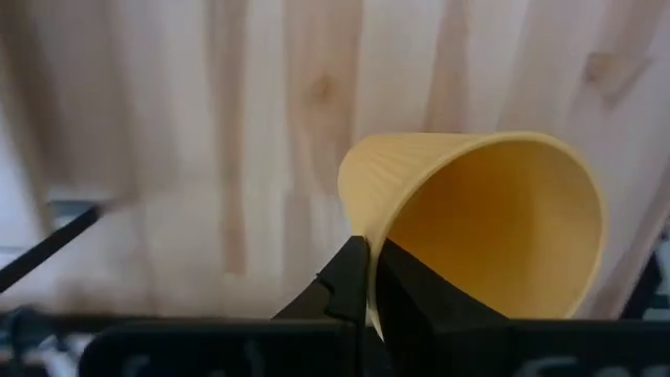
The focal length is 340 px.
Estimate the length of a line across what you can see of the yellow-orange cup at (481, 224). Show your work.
Real size ~ 7.6 cm
Edges: (365, 236), (604, 213)
Size in the image = sqrt((604 - 365)**2 + (236 - 213)**2) = 240 px
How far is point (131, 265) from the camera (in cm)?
24.4
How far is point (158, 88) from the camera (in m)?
0.197
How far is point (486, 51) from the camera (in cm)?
19.5
